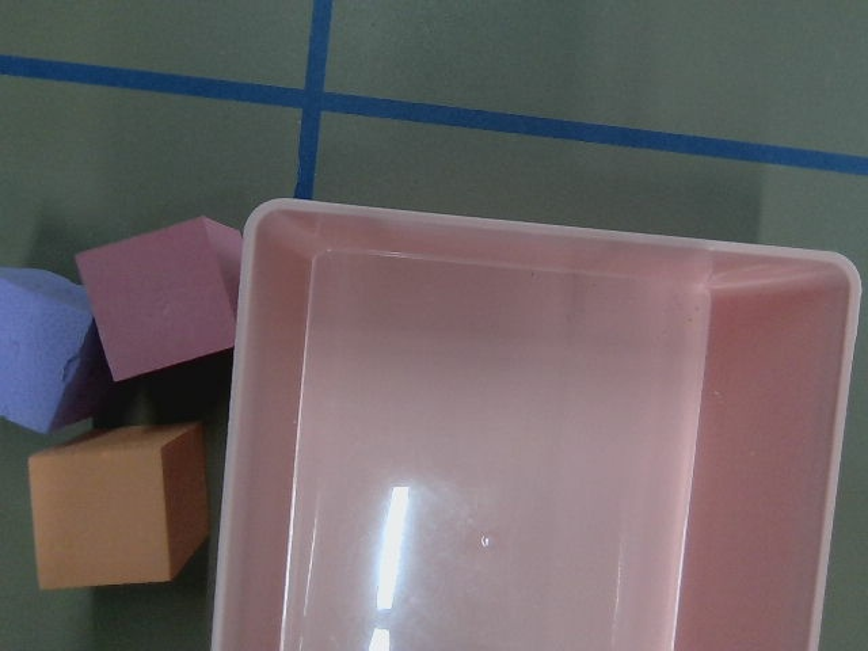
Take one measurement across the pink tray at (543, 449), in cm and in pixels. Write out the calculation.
Actual size ≈ 25.3 cm
Edges: (230, 423), (838, 473)
Size in the image = √((838 − 230)² + (473 − 423)²) = 610 px
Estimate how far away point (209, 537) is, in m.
0.349
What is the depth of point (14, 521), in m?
0.343
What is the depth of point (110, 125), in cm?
33.5
